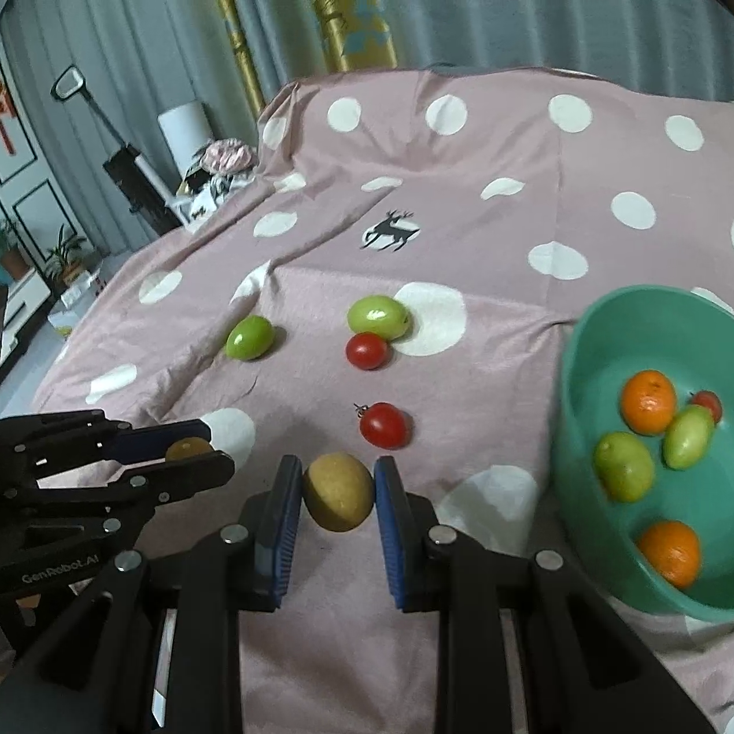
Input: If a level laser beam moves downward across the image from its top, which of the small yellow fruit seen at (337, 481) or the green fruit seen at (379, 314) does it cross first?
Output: the green fruit
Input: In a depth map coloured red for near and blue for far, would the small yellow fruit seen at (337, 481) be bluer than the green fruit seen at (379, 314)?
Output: no
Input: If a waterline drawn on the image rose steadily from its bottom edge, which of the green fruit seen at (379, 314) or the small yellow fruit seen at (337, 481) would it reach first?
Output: the small yellow fruit
